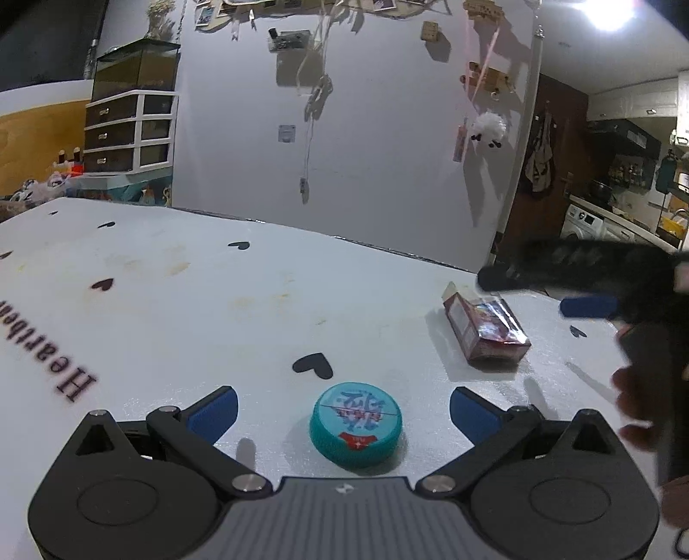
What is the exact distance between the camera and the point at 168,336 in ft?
0.71

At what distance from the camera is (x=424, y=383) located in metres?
0.22

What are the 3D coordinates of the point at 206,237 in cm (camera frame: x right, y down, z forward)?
(-18.1, -10.2, 38.9)

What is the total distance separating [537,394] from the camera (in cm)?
21.6

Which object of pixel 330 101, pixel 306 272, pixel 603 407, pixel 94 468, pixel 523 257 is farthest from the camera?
pixel 330 101

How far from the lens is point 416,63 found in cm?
66.8

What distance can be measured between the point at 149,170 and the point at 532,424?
123.1cm

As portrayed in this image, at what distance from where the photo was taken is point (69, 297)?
0.764 feet

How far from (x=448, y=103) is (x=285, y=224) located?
2.086ft

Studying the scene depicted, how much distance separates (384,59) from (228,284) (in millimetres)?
819

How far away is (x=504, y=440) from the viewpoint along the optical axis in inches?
2.99

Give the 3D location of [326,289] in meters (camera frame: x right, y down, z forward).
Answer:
(-0.016, -0.025, 0.313)

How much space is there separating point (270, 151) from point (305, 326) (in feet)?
2.84

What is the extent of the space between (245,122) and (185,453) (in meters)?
1.08

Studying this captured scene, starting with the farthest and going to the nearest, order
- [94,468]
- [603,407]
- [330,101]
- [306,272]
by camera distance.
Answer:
[330,101] → [306,272] → [603,407] → [94,468]

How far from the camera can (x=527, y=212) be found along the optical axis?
2.56 metres

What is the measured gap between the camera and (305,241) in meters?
0.41

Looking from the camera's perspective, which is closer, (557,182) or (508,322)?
(508,322)

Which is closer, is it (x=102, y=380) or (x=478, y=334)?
(x=102, y=380)

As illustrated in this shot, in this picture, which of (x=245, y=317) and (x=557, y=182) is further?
(x=557, y=182)

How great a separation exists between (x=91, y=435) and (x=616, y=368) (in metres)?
0.42

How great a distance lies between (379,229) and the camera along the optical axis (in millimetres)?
946

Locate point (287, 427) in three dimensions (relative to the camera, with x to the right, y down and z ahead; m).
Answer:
(-0.032, 0.063, 0.170)
